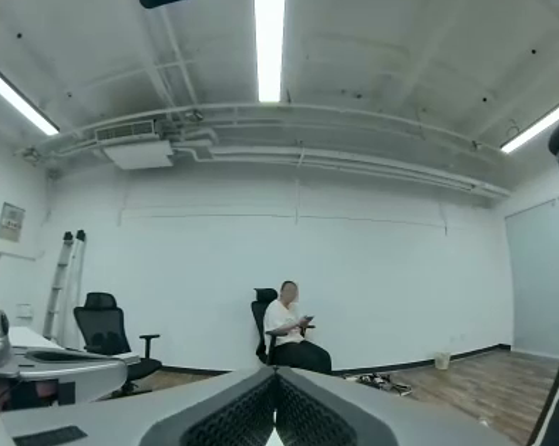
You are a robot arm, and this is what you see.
The seated person at (288, 323) appears at a camera distance of 1.95 m.
A straight line from pixel (329, 337) to the seated person at (288, 323) would be 0.77 m long.
Along the camera's viewing axis, pixel (258, 256) is 2.63 m out.
From the lens, pixel (329, 337) is about 2.34 m away.
Between pixel (440, 249) and pixel (366, 297), the distance is 1.47 m.
